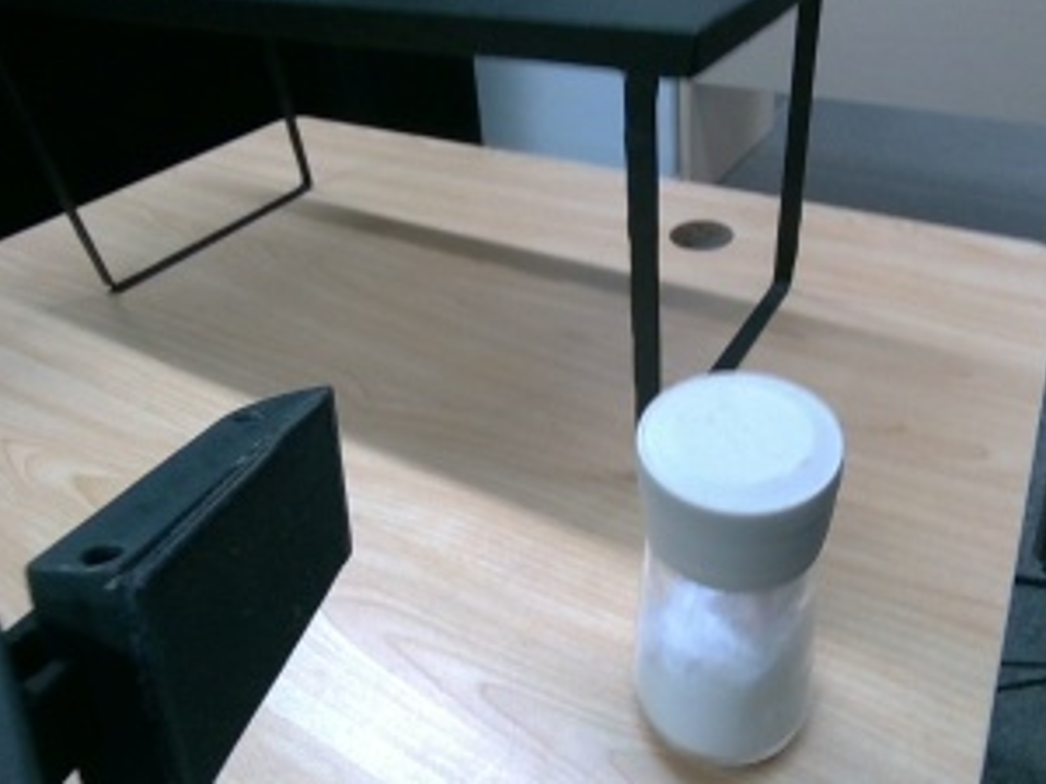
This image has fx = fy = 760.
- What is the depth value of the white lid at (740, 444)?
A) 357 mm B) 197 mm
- B) 197 mm
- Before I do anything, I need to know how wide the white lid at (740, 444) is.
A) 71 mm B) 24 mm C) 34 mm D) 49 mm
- D) 49 mm
